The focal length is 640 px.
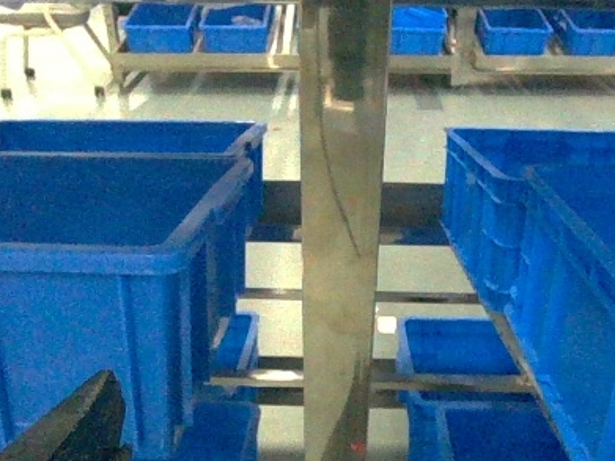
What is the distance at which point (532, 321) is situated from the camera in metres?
0.600

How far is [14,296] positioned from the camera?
434 millimetres

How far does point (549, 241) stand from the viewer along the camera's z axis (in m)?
0.543

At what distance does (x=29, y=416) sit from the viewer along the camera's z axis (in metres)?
0.468

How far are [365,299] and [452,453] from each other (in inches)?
24.43

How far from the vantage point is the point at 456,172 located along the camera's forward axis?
0.920 m

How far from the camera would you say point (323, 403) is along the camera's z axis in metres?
0.357

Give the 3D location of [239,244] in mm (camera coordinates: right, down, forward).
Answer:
(-74, 16, 710)

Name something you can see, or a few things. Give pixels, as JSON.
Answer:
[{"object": "steel post", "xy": [340, 254]}]

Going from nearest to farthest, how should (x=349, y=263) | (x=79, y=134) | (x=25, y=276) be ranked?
(x=349, y=263)
(x=25, y=276)
(x=79, y=134)

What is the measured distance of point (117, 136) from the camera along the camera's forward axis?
41.38 inches

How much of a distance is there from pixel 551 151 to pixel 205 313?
2.484ft

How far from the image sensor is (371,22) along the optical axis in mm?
257

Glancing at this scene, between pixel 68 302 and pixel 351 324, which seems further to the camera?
pixel 68 302

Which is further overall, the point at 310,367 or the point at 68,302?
the point at 68,302

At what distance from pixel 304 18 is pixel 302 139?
0.169 ft

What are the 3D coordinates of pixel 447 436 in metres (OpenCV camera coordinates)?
(0.198, 0.292, 0.883)

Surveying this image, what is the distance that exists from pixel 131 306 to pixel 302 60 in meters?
0.237
